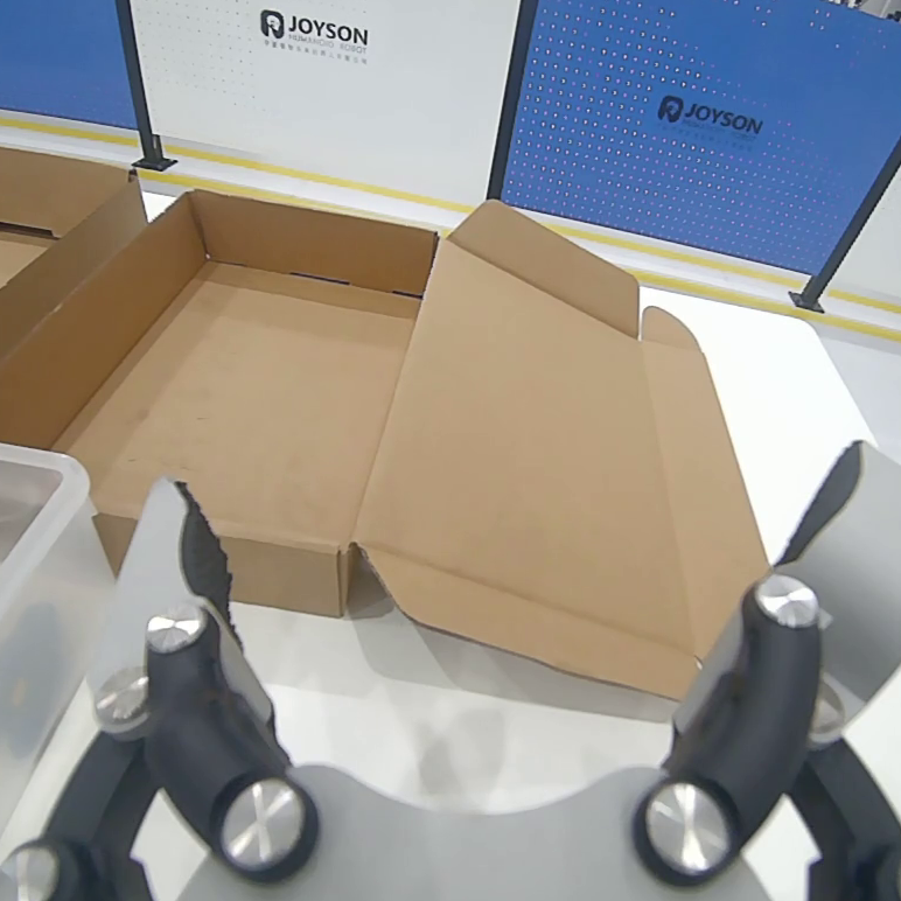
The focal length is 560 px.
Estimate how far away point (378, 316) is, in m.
0.48
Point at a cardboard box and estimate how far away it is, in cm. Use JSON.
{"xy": [521, 454], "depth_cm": 34.6}
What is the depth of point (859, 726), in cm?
30.6
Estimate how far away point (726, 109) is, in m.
2.02
